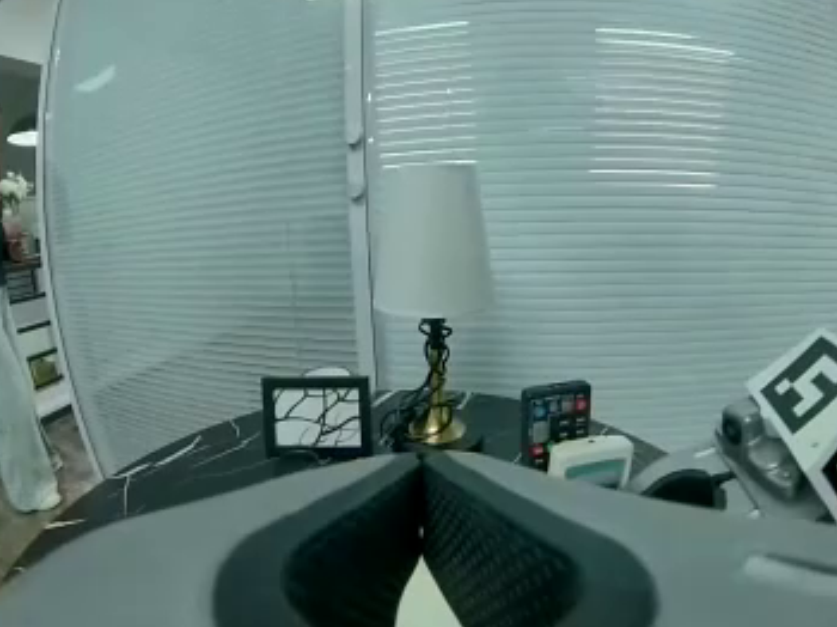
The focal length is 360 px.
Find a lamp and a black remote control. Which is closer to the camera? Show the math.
Lamp: pixel (431, 240), depth ≈ 39.2 cm
Black remote control: pixel (558, 410), depth ≈ 23.0 cm
Compare the depths: 23.0 < 39.2
Closer to the camera: black remote control
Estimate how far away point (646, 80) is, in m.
0.517
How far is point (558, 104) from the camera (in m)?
0.554
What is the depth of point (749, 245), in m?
0.524
